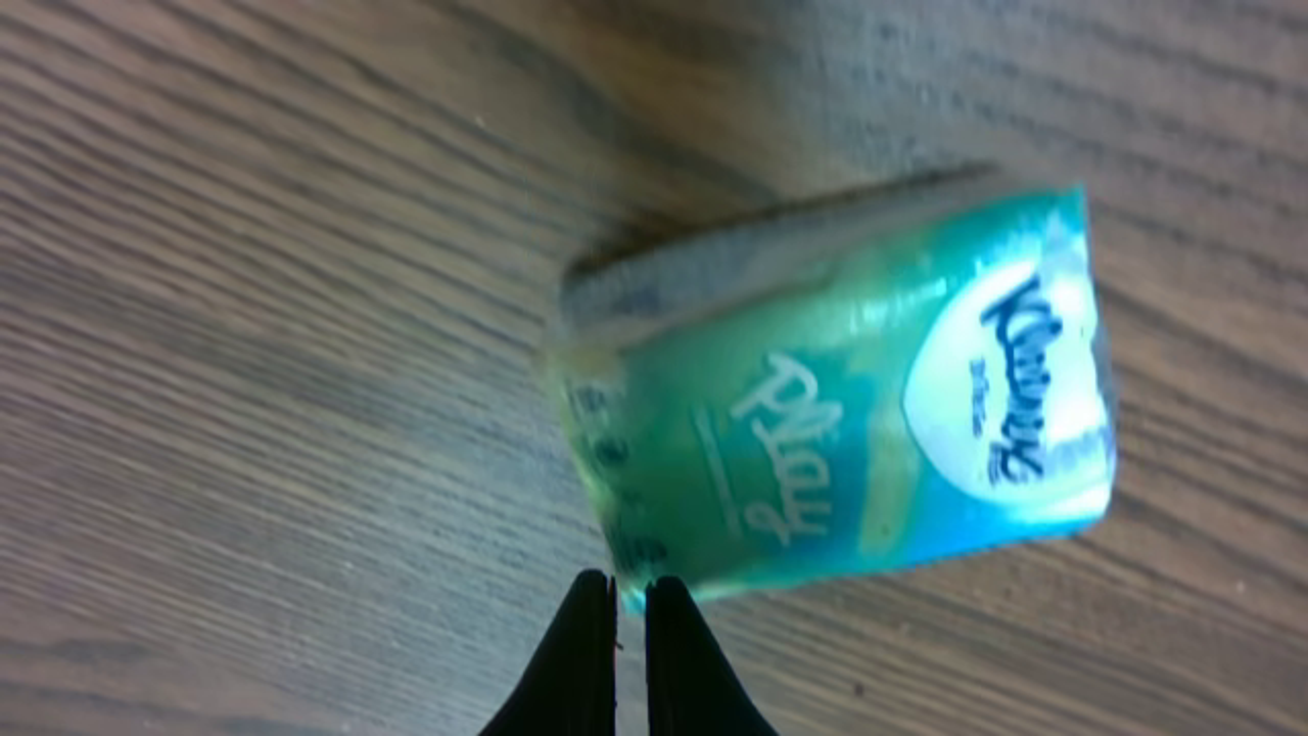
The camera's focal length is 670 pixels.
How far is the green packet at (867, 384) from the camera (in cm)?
8.7
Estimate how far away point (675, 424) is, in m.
0.089
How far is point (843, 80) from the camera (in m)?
0.098
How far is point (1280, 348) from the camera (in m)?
0.108
